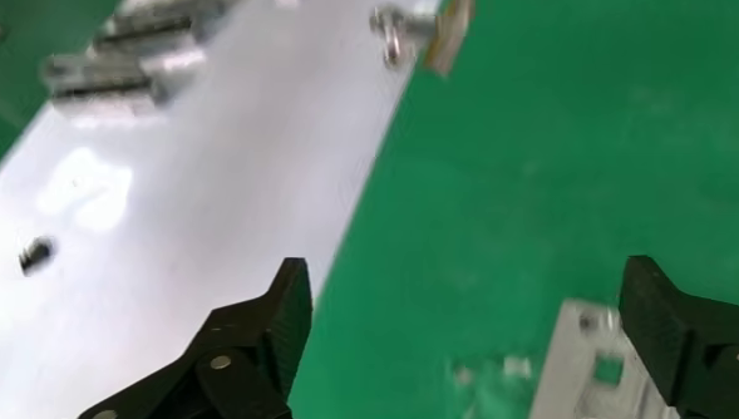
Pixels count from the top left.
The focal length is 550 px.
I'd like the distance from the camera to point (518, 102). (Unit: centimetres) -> Somewhere near 29.4 centimetres.
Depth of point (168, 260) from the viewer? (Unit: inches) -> Depth: 17.2 inches.
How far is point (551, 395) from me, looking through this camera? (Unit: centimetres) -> Roughly 20.9 centimetres from the viewpoint.
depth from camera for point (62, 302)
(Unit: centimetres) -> It's about 44.8 centimetres away.
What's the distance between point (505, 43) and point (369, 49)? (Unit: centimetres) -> Estimated: 19.4 centimetres.
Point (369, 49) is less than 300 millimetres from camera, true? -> No.
